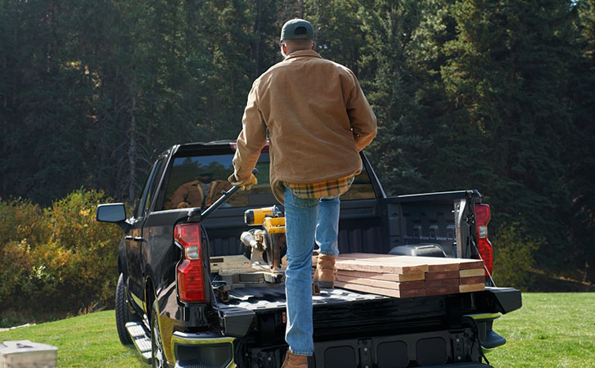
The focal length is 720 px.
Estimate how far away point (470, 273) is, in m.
4.602
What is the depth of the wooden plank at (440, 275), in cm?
453.9
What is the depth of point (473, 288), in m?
4.590
